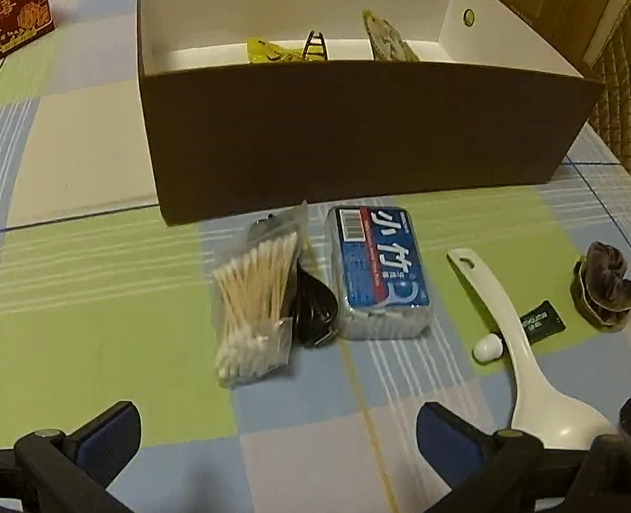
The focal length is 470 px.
(1) Camera distance of the spot at <351, 12>?
Solution: 46.6 centimeters
(2) Camera distance of the spot at <455, 97>?
Solution: 28.4 centimeters
(3) Camera distance of the spot at <147, 19>?
Solution: 40.9 centimeters
(4) Camera distance of the spot at <350, 292>?
Solution: 26.0 centimeters
(5) Camera distance of the spot at <308, 370>?
Solution: 26.0 centimeters
(6) Camera distance of the spot at <545, 161>?
Solution: 36.7 centimeters
